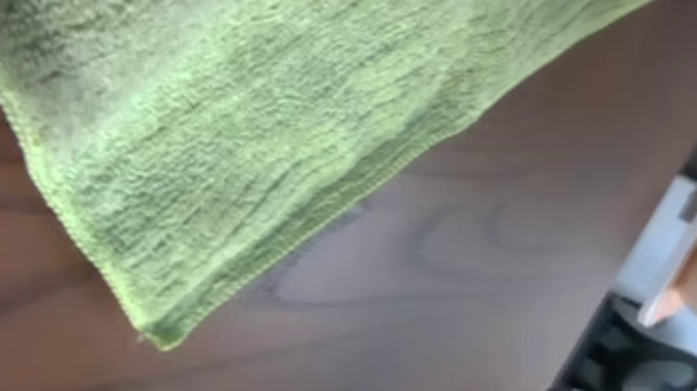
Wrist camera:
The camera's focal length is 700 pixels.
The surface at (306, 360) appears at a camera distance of 0.32 metres.
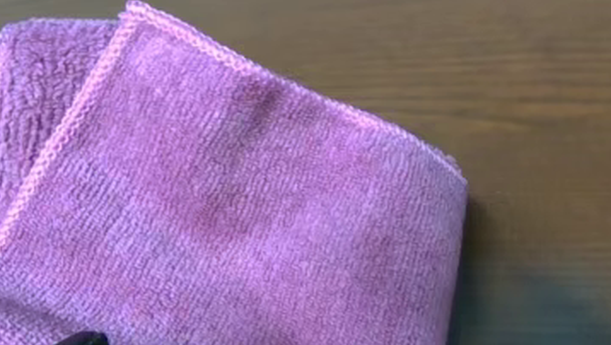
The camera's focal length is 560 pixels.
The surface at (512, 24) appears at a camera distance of 0.36 metres.
